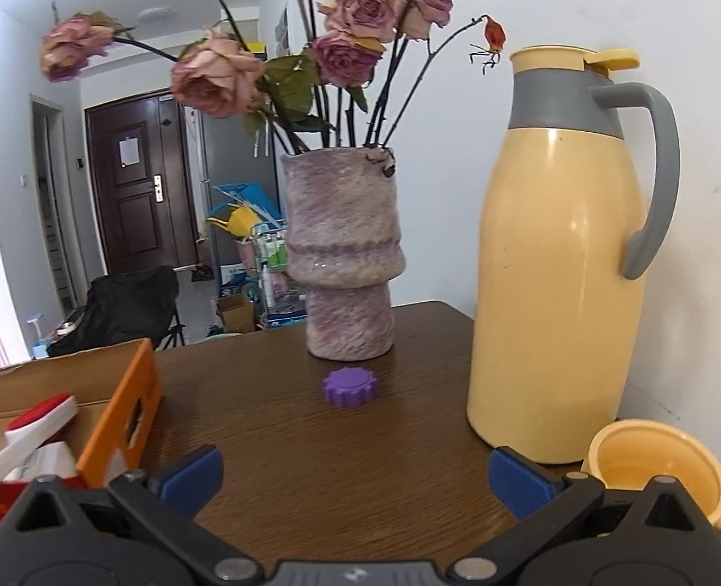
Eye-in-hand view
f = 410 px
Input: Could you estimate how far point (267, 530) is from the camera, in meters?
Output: 0.243 m.
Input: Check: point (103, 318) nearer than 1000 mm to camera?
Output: No.
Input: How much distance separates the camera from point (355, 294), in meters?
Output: 0.456 m.
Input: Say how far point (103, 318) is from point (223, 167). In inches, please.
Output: 63.7 in.
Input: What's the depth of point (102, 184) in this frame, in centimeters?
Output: 390.8 cm.
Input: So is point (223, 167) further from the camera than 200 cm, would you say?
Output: Yes.
